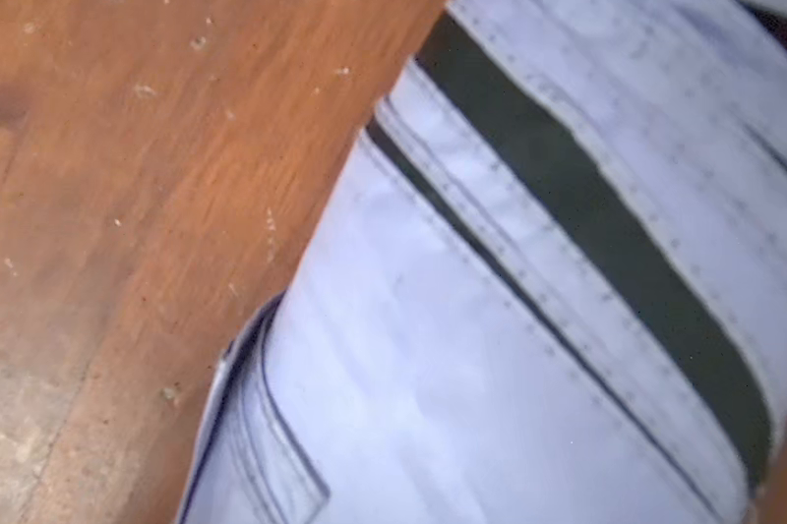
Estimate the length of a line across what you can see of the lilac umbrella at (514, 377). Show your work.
True size ≈ 5.8 cm
Opposite edges: (291, 284), (760, 481)
Size in pixels = √((760 − 291)² + (481 − 284)²) = 509 px
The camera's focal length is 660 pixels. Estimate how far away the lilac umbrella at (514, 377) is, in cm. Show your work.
Depth = focal length × true size / size in pixels = 660 × 5.8 / 509 = 7.5 cm
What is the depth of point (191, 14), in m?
0.107
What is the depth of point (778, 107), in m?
0.073
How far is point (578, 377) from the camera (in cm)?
7.1
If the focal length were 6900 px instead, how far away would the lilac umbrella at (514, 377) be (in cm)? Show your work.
Depth = focal length × true size / size in pixels = 6900 × 5.8 / 509 = 78.6 cm
